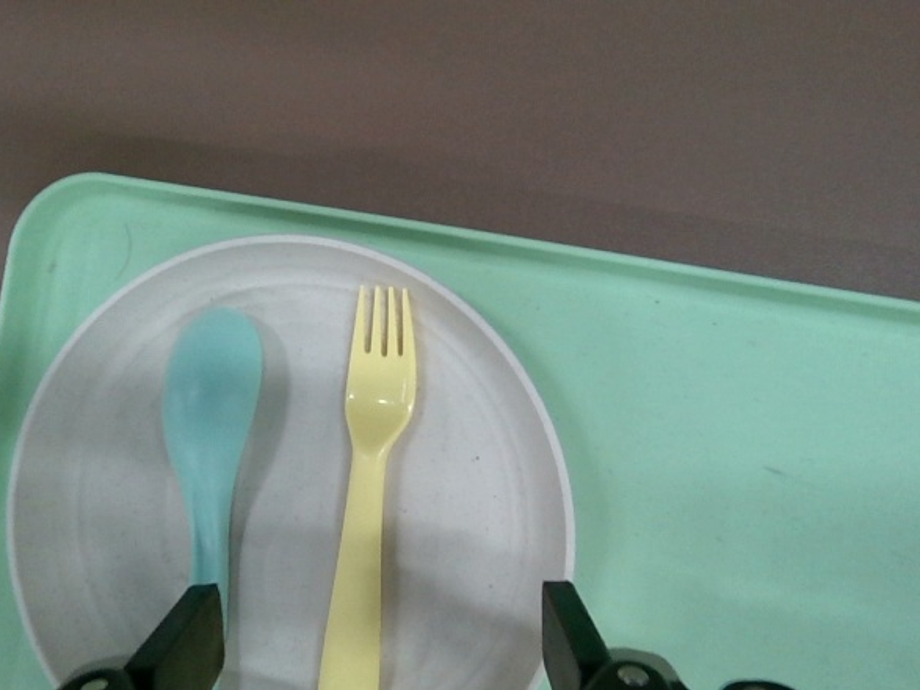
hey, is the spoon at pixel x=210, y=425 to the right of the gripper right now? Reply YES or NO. NO
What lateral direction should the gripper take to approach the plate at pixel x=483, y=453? Right
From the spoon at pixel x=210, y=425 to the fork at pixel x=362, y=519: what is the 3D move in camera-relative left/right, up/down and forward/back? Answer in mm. Right by 53 mm, then down by 34 mm, then forward by 4 mm
